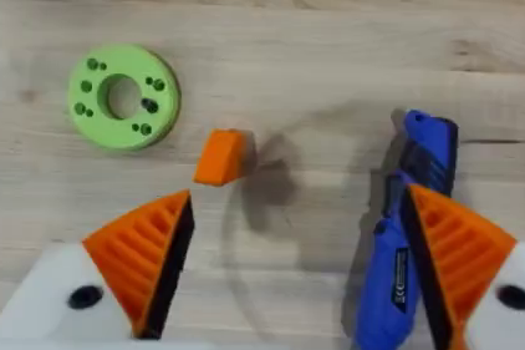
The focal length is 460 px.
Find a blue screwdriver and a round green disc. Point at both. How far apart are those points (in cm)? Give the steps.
Blue screwdriver: at (426, 168), depth: about 35.7 cm
Round green disc: at (113, 62), depth: about 37.5 cm
Difference across the image: about 26.6 cm
Depth difference = 37.5 - 35.7 = 1.8 cm
Distance = sqrt(difference across the image^2 + depth difference^2) = sqrt(26.6^2 + 1.8^2) = 26.7 cm
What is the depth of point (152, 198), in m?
0.399
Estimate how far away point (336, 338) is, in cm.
40.5
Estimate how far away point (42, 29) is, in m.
0.394
